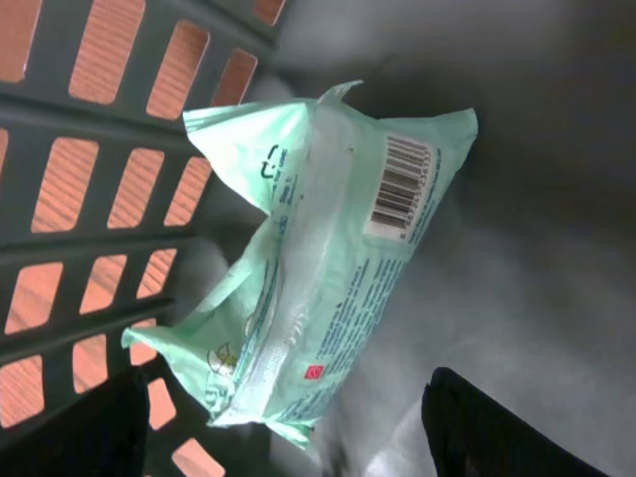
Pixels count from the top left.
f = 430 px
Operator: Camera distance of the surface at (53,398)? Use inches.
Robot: 5.0 in
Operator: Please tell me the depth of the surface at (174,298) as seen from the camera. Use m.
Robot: 0.168 m
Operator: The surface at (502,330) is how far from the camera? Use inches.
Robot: 5.5 in
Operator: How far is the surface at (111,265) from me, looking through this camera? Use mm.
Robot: 132 mm
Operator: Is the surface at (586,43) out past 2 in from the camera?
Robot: yes
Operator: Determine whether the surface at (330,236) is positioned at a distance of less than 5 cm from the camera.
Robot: no
